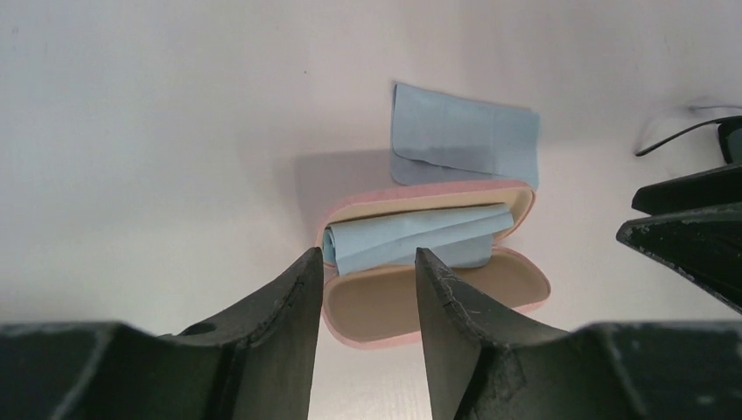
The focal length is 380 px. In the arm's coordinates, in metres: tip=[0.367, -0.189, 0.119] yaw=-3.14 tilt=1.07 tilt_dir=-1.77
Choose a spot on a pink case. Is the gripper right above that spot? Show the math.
Pink case: pixel (369, 306)
Spot straight below the gripper: (313, 262)
Offset right in the picture ≈ 0.030 m
Offset up in the picture ≈ -0.027 m
Picture right, in the arm's axes = (cos(yaw), sin(yaw)) = (cos(-3.14), sin(-3.14)) = (-1.000, -0.002)
Picture up, in the arm's axes = (-sin(yaw), cos(yaw)) = (0.002, -1.000)
Move = offset right × picture right + offset up × picture up = 0.030 × (-1.000, -0.002) + (-0.027) × (0.002, -1.000) = (-0.030, 0.027) m
Target = tip + move = (0.367, -0.189) + (-0.030, 0.027) = (0.337, -0.162) m
Distance to move = √((-0.030)² + 0.027²) = 0.040 m
Lined up (within 0.02 m)? 0.040 ≥ 0.02, so no
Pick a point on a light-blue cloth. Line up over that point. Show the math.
Light-blue cloth: pixel (462, 139)
Spot straight below the gripper: (313, 262)
Offset right in the picture ≈ 0.117 m
Offset up in the picture ≈ 0.099 m
Picture right, in the arm's axes = (cos(yaw), sin(yaw)) = (cos(-3.14), sin(-3.14)) = (-1.000, -0.002)
Picture up, in the arm's axes = (-sin(yaw), cos(yaw)) = (0.002, -1.000)
Move = offset right × picture right + offset up × picture up = 0.117 × (-1.000, -0.002) + 0.099 × (0.002, -1.000) = (-0.117, -0.099) m
Target = tip + move = (0.367, -0.189) + (-0.117, -0.099) = (0.250, -0.288) m
Distance to move = √((-0.117)² + (-0.099)²) = 0.153 m
Lined up to begin with (within 0.02 m)? 0.153 ≥ 0.02, so no
